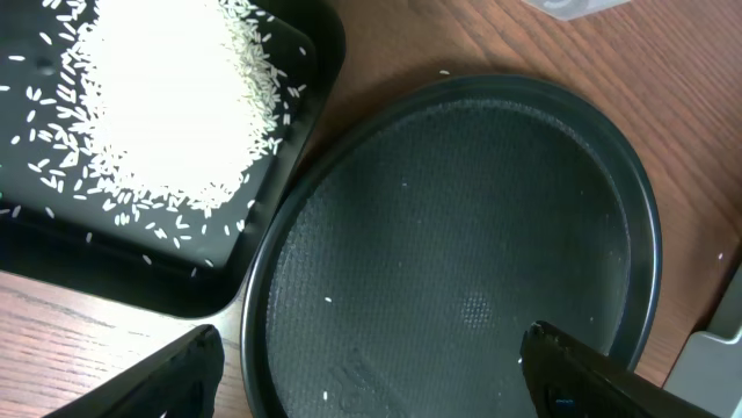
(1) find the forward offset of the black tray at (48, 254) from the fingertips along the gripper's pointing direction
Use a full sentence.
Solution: Measured along the approach axis, the fingertips are short of the black tray at (48, 254) by 9.9 centimetres.
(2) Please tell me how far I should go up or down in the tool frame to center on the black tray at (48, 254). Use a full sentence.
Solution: For the arm to point straight at the black tray at (48, 254), its up/down shift in the gripper's own frame is 3.9 centimetres down.
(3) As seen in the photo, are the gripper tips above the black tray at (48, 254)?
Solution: No.
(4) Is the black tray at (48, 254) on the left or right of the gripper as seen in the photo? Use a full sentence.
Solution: With respect to the fingers, the black tray at (48, 254) is located on the left.
